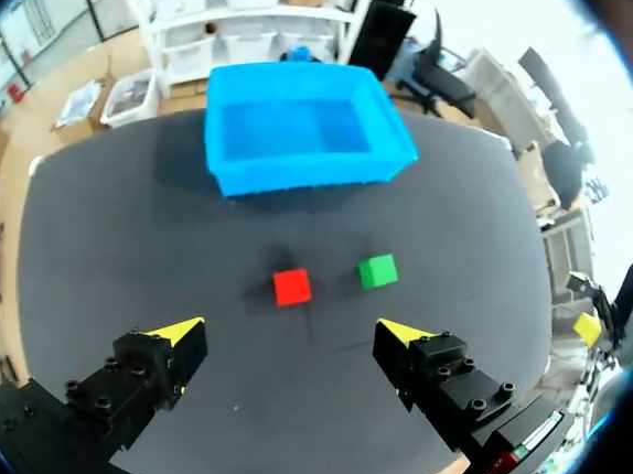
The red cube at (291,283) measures 0.032 metres across.
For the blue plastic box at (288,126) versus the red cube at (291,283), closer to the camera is the red cube.
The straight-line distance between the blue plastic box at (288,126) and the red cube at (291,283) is 0.213 metres.
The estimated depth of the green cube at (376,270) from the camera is 0.232 metres.
